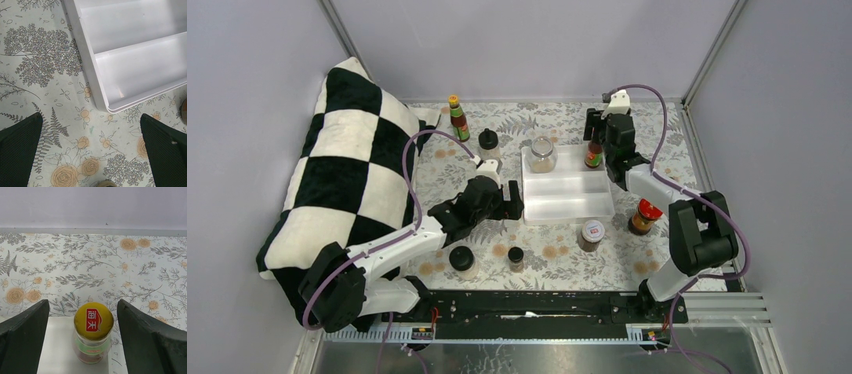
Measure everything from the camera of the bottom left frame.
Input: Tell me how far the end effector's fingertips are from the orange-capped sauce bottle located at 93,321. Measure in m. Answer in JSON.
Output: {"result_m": 0.022}
